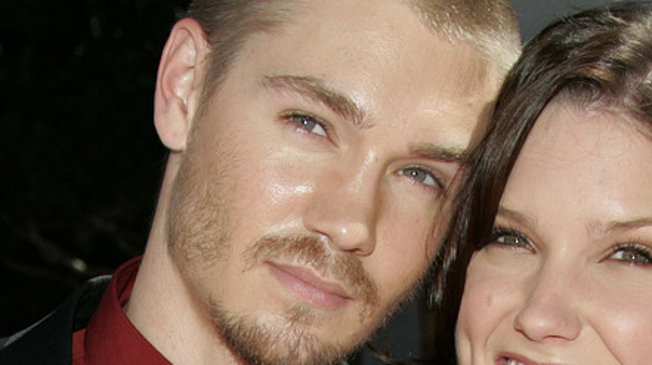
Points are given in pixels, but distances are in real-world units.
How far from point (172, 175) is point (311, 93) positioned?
0.41m

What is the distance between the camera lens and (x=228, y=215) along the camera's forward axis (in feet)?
7.17

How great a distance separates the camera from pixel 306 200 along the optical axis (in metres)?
2.16

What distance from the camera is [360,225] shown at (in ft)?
7.03

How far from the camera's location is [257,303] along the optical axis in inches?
84.6

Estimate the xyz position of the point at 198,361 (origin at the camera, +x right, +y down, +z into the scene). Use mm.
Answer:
(-257, 363, 2267)

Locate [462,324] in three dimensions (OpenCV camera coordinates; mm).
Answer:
(287, 299, 2323)

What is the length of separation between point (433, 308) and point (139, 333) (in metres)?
0.77

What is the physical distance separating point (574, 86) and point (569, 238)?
33 centimetres

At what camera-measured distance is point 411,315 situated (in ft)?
30.0

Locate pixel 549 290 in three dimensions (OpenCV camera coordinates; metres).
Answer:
(0.42, 0.21, 2.09)

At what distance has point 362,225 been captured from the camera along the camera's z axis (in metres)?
2.15

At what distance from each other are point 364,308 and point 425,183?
0.97 ft

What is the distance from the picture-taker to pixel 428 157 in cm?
226

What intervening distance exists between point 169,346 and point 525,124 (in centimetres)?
85

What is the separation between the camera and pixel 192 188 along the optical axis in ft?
7.42

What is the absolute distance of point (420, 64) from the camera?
87.2 inches

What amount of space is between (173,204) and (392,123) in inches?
19.6

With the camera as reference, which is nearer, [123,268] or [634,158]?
[634,158]
